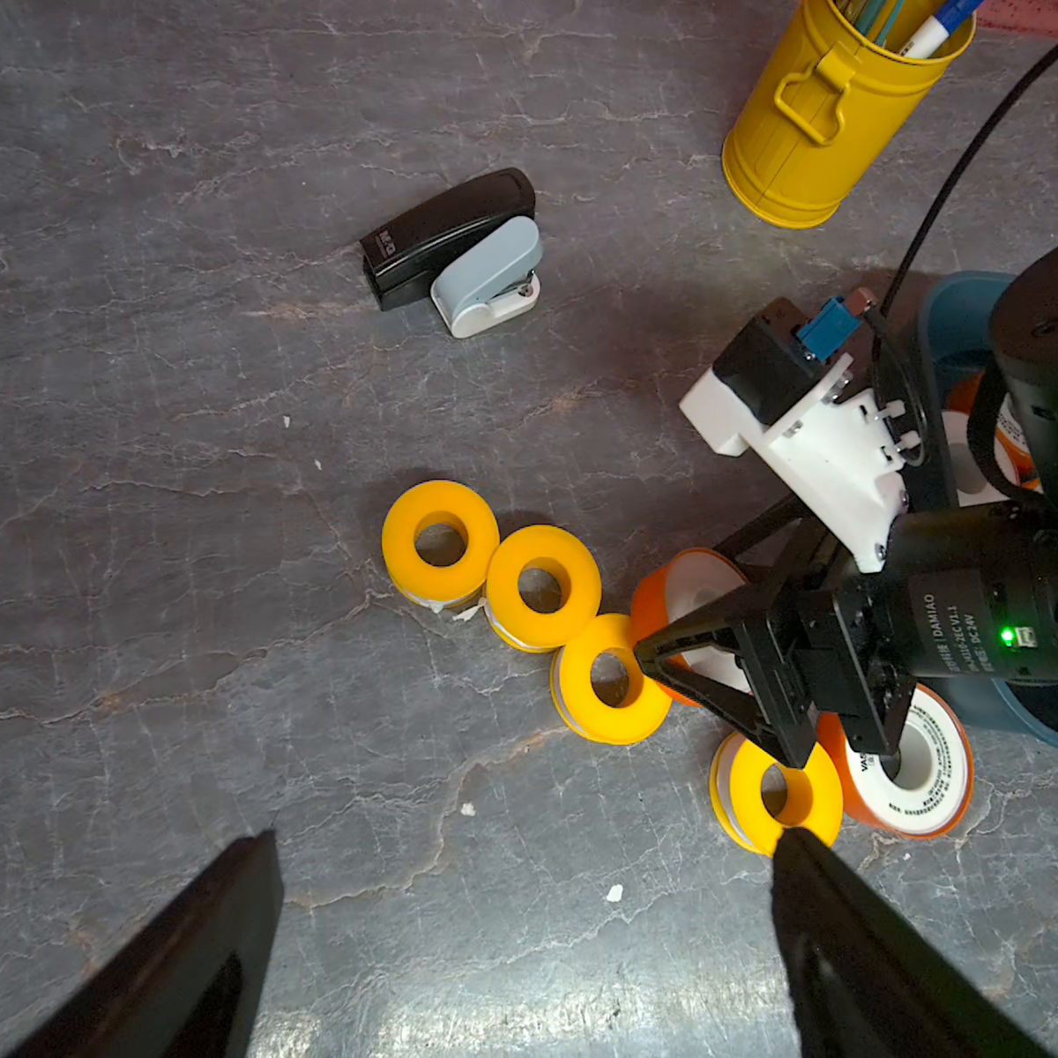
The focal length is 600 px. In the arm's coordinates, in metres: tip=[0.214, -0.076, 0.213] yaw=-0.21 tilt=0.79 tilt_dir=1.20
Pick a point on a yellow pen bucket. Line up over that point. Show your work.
Yellow pen bucket: pixel (837, 93)
Going straight down, the gripper lands at: (456, 772)
Gap right in the picture ≈ 0.196 m
Gap up in the picture ≈ 0.331 m
Picture right, in the arm's axes = (cos(yaw), sin(yaw)) = (cos(-0.21), sin(-0.21)) = (0.978, -0.208)
Picture up, in the arm's axes = (-sin(yaw), cos(yaw)) = (0.208, 0.978)
Move = gap right · picture right + gap up · picture up = 0.196 · (0.978, -0.208) + 0.331 · (0.208, 0.978) = (0.261, 0.283) m
Goal = tip + move = (0.214, -0.076) + (0.261, 0.283) = (0.475, 0.207) m
Distance to move = √(0.261² + 0.283²) = 0.385 m
Lined up to begin with (within 0.02 m)? 0.385 ≥ 0.02, so no
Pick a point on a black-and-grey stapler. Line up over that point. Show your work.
Black-and-grey stapler: pixel (454, 251)
Going straight down, the gripper lands at: (456, 772)
Gap right in the picture ≈ -0.010 m
Gap up in the picture ≈ 0.257 m
Picture right, in the arm's axes = (cos(yaw), sin(yaw)) = (cos(-0.21), sin(-0.21)) = (0.978, -0.208)
Picture up, in the arm's axes = (-sin(yaw), cos(yaw)) = (0.208, 0.978)
Move = gap right · picture right + gap up · picture up = -0.010 · (0.978, -0.208) + 0.257 · (0.208, 0.978) = (0.044, 0.253) m
Goal = tip + move = (0.214, -0.076) + (0.044, 0.253) = (0.258, 0.177) m
Distance to move = √(0.044² + 0.253²) = 0.257 m
Lined up to begin with (within 0.02 m)? 0.257 ≥ 0.02, so no
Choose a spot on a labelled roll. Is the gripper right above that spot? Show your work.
Labelled roll: pixel (919, 802)
Going straight down, the gripper lands at: (456, 772)
Gap right in the picture ≈ 0.228 m
Gap up in the picture ≈ -0.016 m
Picture right, in the arm's axes = (cos(yaw), sin(yaw)) = (cos(-0.21), sin(-0.21)) = (0.978, -0.208)
Picture up, in the arm's axes = (-sin(yaw), cos(yaw)) = (0.208, 0.978)
Move = gap right · picture right + gap up · picture up = 0.228 · (0.978, -0.208) + (-0.016) · (0.208, 0.978) = (0.220, -0.063) m
Goal = tip + move = (0.214, -0.076) + (0.220, -0.063) = (0.434, -0.139) m
Distance to move = √(0.220² + (-0.063)²) = 0.229 m
Lined up (within 0.02 m)? 0.229 ≥ 0.02, so no
